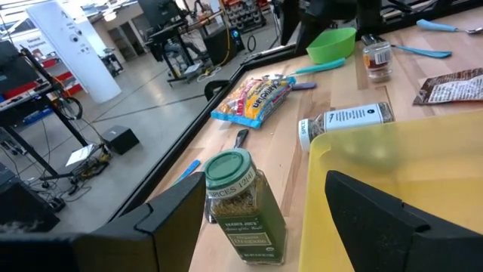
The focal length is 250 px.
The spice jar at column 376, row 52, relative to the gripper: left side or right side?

Right.

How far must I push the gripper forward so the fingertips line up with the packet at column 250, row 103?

14 in.

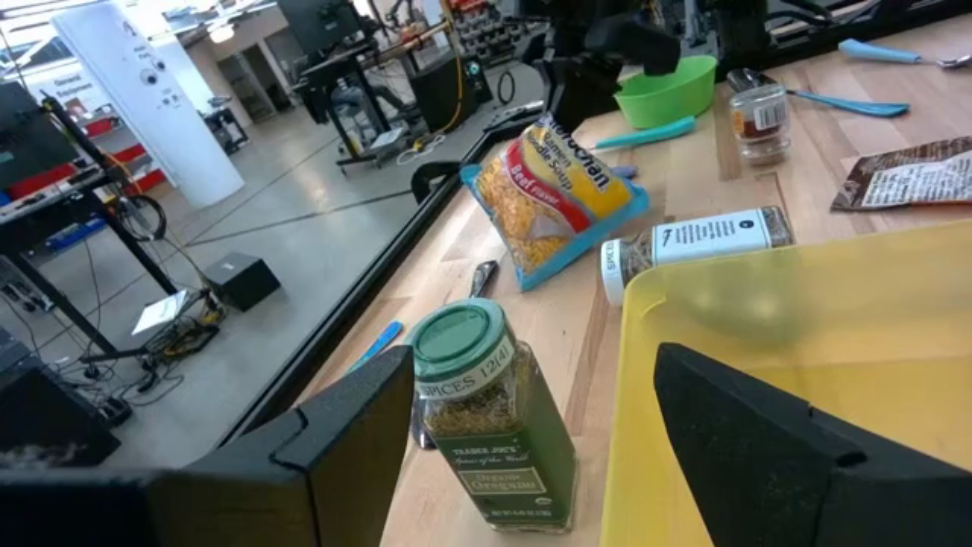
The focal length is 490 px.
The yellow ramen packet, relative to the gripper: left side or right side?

Right.

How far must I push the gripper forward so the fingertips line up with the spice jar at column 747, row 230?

7 in.

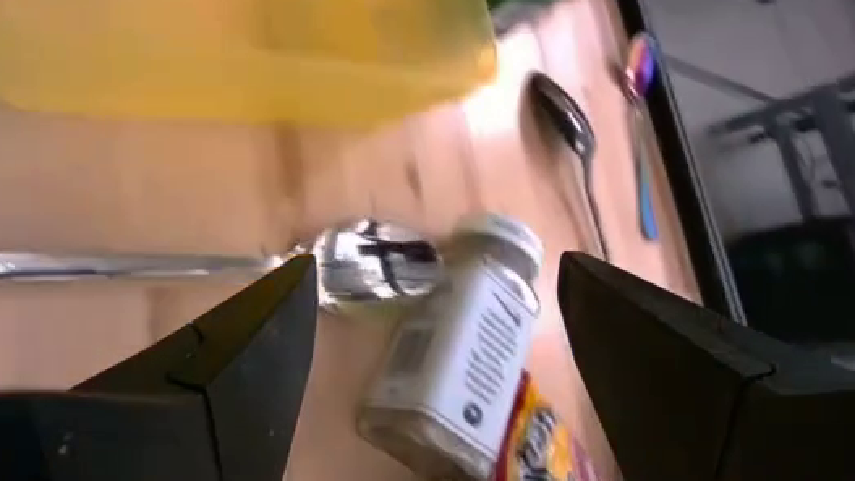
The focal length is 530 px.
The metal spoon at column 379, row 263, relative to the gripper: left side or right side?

Left.

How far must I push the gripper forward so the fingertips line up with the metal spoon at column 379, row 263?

4 in.

